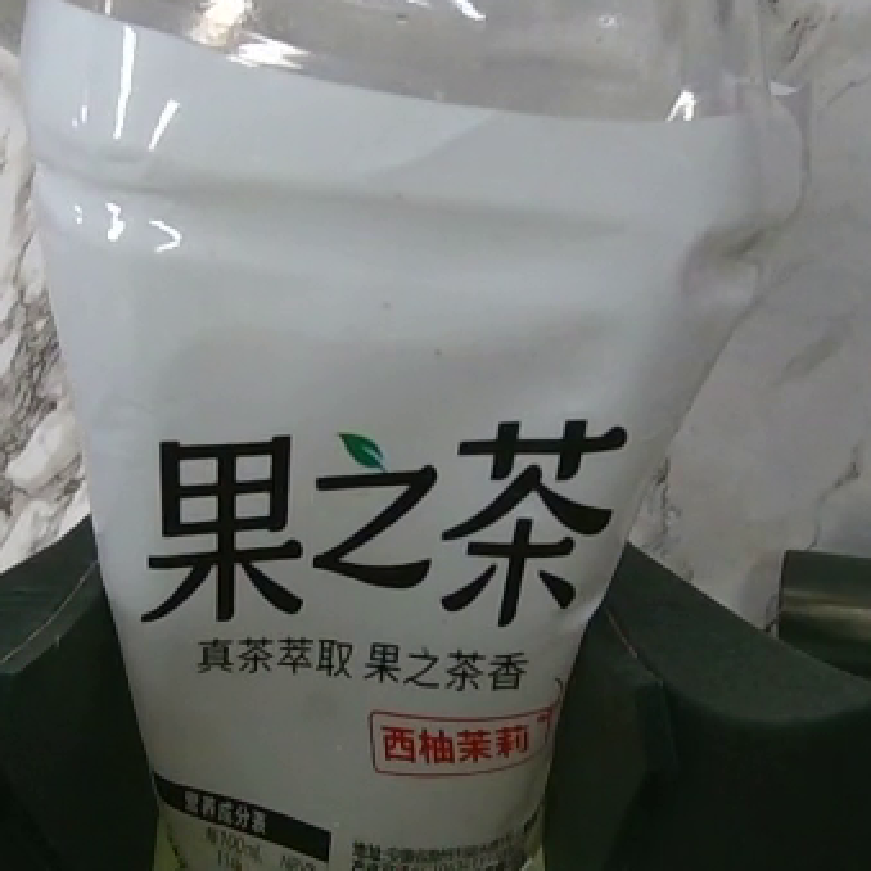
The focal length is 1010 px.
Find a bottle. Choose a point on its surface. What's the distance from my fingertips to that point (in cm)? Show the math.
Where the fingertips would meet: at (358, 482), depth ≈ 14.9 cm
Bottle: at (414, 150), depth ≈ 7.2 cm
Ahead = object depth - fingertip depth = 7.2 - 14.9 = -7.7 cm
Right of the fingertips ≈ 0.8 cm
Down from the fingertips ≈ -3.3 cm
Straight-line distance = √(ahead² + right² + down²) = √((-7.7)² + 0.8² + (-3.3)²) = 8.4 cm
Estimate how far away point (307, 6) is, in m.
0.076
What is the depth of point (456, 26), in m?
0.076
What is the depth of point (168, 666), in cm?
9.5
